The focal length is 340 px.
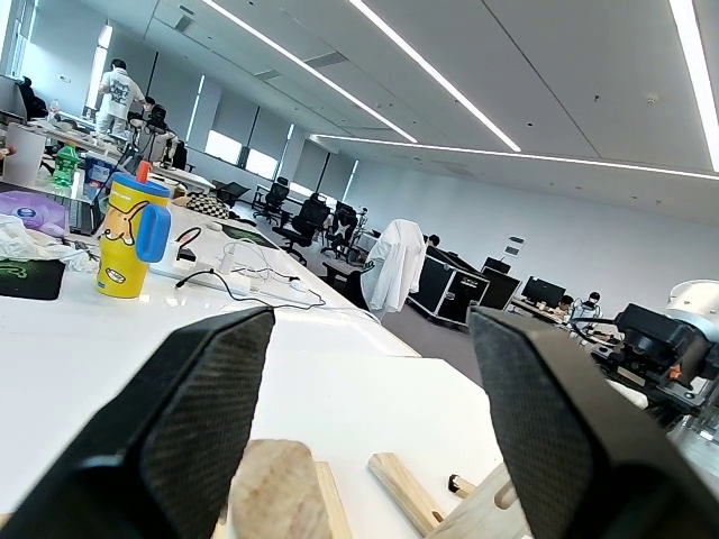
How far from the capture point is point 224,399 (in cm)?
7.2

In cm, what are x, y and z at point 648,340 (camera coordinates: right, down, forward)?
(19.2, 3.1, 23.2)

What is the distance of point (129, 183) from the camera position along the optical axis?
0.563 m

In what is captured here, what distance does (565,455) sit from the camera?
0.188ft

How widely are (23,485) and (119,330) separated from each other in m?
0.292

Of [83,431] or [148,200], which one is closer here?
[83,431]

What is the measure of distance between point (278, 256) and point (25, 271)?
36.57 inches

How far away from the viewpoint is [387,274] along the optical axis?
223.3cm

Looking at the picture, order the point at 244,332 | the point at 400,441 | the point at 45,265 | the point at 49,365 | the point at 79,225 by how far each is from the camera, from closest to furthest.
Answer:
1. the point at 244,332
2. the point at 49,365
3. the point at 400,441
4. the point at 45,265
5. the point at 79,225

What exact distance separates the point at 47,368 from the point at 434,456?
510mm

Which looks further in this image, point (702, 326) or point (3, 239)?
point (3, 239)

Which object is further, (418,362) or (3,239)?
(418,362)

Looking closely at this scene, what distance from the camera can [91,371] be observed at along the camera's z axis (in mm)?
413

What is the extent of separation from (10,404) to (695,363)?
1.953 feet

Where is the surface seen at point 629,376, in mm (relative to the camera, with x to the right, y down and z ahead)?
(190, 60, 247)

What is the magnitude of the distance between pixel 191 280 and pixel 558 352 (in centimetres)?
87.8

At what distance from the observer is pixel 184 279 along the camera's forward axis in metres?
0.765

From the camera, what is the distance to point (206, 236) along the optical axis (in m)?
1.329

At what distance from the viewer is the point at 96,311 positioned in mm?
545

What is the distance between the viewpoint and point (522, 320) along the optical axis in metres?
0.080

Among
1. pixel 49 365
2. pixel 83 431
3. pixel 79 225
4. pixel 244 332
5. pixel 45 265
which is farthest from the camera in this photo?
pixel 79 225

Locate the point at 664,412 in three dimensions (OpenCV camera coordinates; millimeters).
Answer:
(213, 85, 242)

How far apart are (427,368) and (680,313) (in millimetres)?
609
